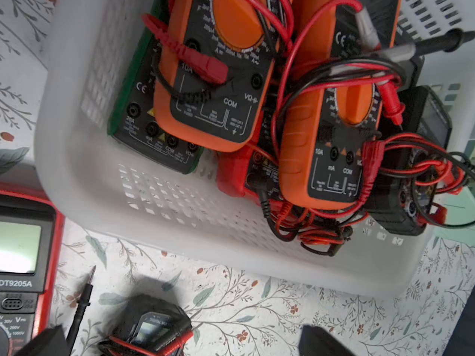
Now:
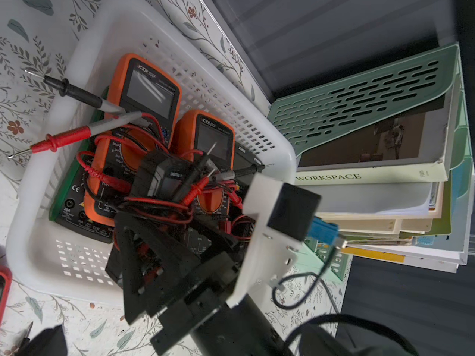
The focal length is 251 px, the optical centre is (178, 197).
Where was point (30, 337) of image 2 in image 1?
[91, 285]
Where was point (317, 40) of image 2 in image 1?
out of view
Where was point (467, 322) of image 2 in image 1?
out of view
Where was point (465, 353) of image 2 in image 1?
out of view
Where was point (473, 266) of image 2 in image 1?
out of view
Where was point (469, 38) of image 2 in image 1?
out of view
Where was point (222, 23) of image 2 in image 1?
out of view
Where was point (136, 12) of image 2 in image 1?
out of view
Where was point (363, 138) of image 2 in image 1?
out of view
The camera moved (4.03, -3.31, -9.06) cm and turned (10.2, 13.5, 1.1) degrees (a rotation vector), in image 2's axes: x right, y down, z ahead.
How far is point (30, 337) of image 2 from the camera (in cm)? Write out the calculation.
Same point in image 1: (91, 285)
Lens distortion: small, but non-square pixels can throw off triangulation
Depth ~ 28.2 cm
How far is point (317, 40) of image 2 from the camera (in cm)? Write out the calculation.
Same point in image 1: out of view, so can't triangulate
Depth ~ 44.3 cm
